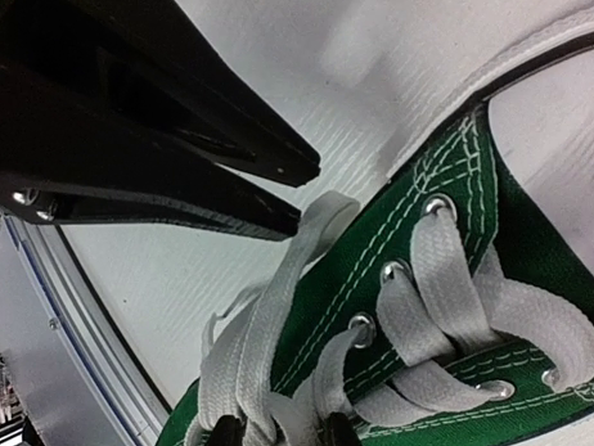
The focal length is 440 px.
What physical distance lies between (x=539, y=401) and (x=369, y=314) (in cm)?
4.9

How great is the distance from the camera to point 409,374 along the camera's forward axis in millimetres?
92

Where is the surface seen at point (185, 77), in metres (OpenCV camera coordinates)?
(-0.023, -0.030, 0.085)

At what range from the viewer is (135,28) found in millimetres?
78

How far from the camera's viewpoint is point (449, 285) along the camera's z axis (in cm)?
8.2

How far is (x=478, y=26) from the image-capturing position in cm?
11.0

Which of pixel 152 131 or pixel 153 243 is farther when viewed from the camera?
pixel 153 243

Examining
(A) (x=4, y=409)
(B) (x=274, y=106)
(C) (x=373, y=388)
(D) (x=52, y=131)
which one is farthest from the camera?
(A) (x=4, y=409)

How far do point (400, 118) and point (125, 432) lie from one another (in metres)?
0.315

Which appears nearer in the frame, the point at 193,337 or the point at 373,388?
the point at 373,388

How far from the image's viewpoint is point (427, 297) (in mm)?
85

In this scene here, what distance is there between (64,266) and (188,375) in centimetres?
14.4

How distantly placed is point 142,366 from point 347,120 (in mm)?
235

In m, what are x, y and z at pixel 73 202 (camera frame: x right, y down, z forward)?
(-0.061, -0.005, 0.111)

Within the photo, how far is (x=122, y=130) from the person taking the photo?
0.079 metres

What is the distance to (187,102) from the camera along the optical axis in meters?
0.089

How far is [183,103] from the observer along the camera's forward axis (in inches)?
3.51

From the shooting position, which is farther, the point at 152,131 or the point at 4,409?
the point at 4,409

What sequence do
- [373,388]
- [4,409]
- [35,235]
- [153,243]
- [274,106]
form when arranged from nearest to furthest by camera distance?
[373,388]
[274,106]
[153,243]
[35,235]
[4,409]

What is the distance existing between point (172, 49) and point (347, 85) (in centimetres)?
7.2

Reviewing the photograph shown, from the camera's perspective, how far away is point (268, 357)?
0.332ft

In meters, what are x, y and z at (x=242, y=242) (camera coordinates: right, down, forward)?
(-0.024, 0.008, 0.190)

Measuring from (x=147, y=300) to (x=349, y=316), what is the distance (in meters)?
0.182
